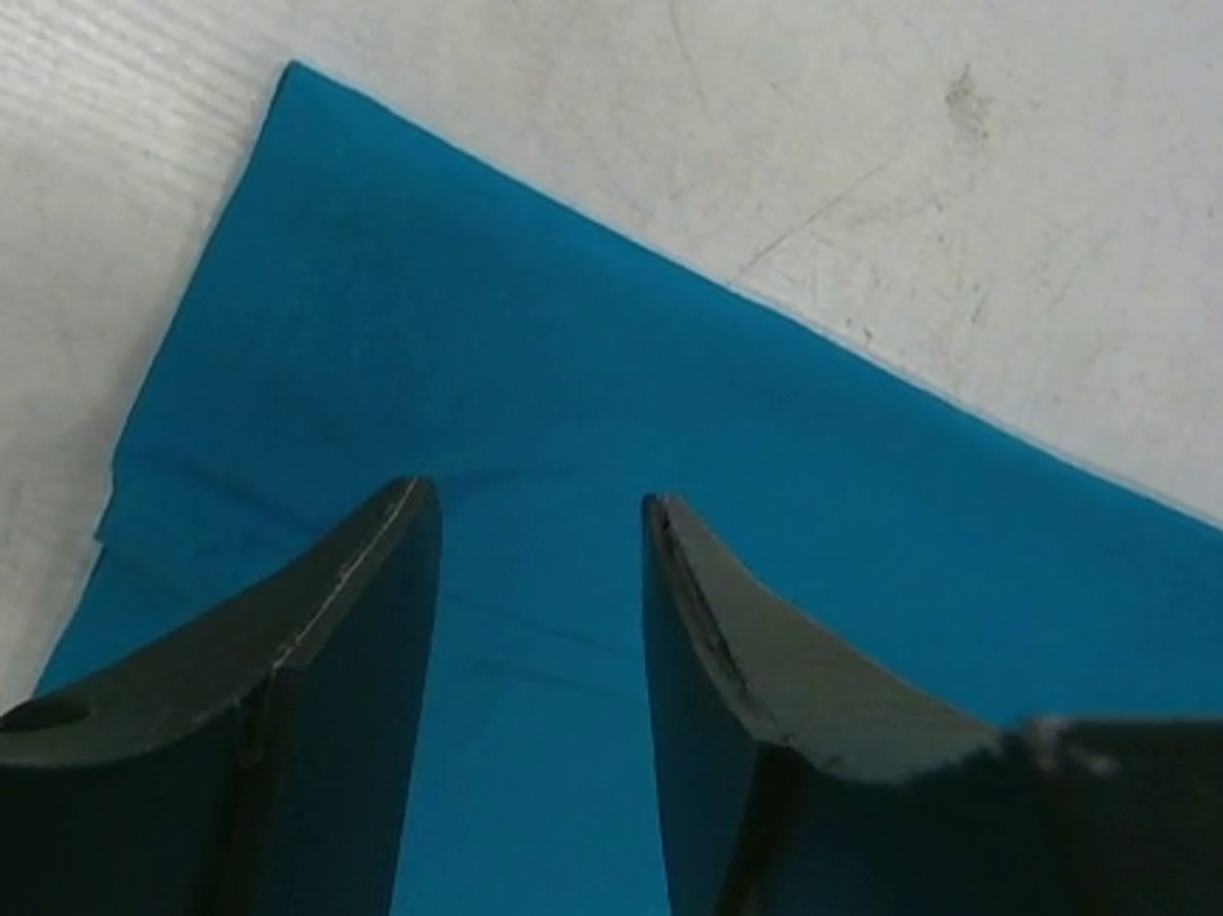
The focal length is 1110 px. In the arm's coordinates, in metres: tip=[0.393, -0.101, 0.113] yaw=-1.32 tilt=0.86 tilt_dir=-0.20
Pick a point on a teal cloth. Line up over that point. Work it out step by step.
Teal cloth: pixel (393, 311)
Where the gripper would land: (352, 414)
Gap right in the picture ≈ 0.010 m
Gap up in the picture ≈ 0.021 m
Picture right, in the arm's axes = (cos(yaw), sin(yaw)) = (cos(-1.32), sin(-1.32)) = (0.248, -0.969)
Picture up, in the arm's axes = (-sin(yaw), cos(yaw)) = (0.969, 0.248)
Move = gap right × picture right + gap up × picture up = 0.010 × (0.248, -0.969) + 0.021 × (0.969, 0.248) = (0.023, -0.004) m
New position = tip + move = (0.393, -0.101) + (0.023, -0.004) = (0.416, -0.105) m
Distance to move = √(0.023² + (-0.004)²) = 0.023 m
Lined up before moving (within 0.02 m)? 0.023 ≥ 0.02, so no
